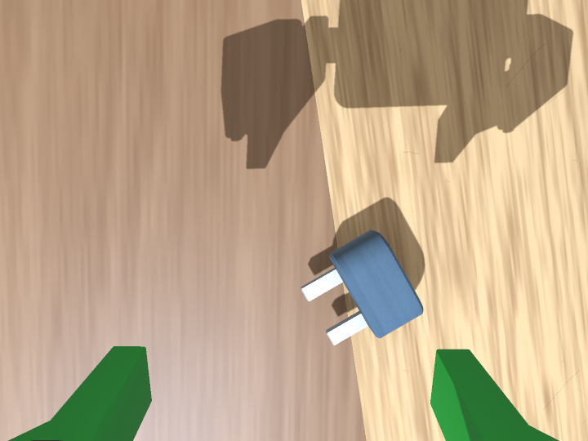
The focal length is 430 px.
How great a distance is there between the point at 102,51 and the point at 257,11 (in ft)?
0.23

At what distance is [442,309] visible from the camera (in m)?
0.20

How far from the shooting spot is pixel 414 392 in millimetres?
204

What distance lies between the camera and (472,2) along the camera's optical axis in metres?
0.19

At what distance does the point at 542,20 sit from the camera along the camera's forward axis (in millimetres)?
195

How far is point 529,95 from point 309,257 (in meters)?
0.12

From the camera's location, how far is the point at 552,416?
0.684ft

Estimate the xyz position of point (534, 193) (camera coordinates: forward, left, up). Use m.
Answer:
(0.200, -0.111, 0.012)

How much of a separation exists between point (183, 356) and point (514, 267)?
6.24 inches

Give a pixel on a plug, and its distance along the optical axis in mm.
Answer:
(368,287), 173 mm

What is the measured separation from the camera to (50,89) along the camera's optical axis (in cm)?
18.6

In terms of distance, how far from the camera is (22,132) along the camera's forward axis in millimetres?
187

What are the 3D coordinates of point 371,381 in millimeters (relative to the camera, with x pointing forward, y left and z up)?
(202, -36, -75)

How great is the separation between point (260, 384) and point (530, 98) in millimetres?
180

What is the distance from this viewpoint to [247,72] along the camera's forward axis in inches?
7.49
